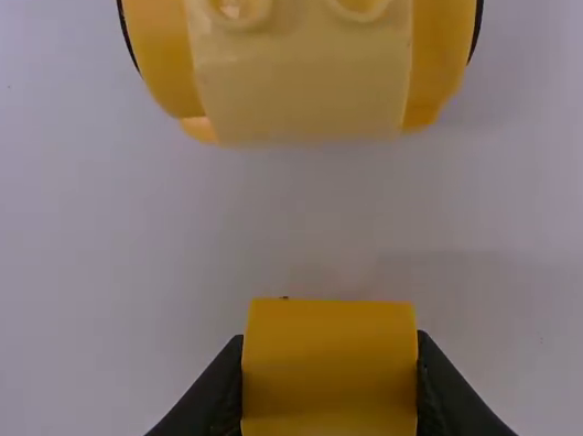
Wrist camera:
fingertips → the yellow block at [327, 370]:
1.5 centimetres.
